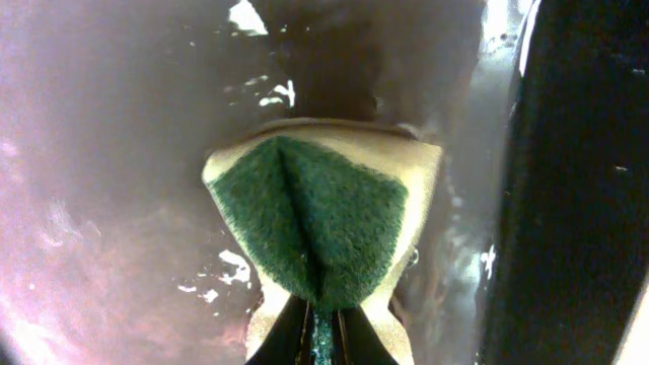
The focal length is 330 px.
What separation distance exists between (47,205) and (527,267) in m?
0.143

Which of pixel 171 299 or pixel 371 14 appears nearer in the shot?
pixel 371 14

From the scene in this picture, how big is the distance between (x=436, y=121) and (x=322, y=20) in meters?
0.039

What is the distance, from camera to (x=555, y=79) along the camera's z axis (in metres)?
0.077

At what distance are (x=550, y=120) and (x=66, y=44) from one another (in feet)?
0.397

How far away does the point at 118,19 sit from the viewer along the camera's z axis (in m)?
0.079

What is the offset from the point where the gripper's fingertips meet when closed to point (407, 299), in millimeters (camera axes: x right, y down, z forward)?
(30, 6, 18)

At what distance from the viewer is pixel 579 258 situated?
0.256ft

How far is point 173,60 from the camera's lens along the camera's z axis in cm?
8.2

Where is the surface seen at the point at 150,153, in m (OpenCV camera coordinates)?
(-0.048, -0.008, 0.092)

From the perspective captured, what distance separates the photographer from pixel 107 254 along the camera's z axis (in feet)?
0.344

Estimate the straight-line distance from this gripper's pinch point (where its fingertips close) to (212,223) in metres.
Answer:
0.040

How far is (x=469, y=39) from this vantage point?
0.265 ft

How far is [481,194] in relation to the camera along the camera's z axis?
0.097 meters

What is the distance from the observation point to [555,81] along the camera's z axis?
77 millimetres

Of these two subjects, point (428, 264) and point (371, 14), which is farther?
point (428, 264)

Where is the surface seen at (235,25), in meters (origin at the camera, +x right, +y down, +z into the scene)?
(-0.021, -0.038, 0.080)

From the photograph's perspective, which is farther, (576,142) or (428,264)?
(428,264)

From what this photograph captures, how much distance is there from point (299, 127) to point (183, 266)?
0.060 m

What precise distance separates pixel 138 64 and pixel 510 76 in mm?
95

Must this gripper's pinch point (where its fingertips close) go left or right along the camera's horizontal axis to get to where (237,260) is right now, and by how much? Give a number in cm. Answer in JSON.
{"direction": "left", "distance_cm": 2.7}

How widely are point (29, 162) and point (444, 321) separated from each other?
141 mm

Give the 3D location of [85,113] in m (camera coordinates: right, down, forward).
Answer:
(-0.063, -0.018, 0.087)

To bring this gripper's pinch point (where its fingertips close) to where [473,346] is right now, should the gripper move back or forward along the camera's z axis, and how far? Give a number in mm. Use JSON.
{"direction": "forward", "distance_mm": 26}

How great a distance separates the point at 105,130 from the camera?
0.089m
